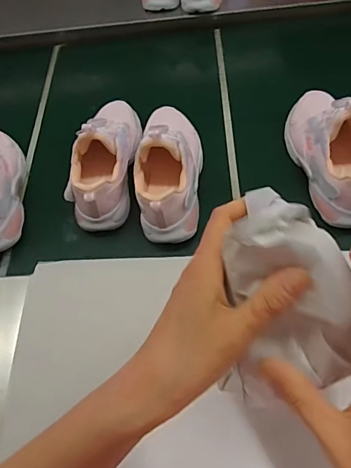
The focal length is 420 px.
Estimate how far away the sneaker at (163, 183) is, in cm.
56.4
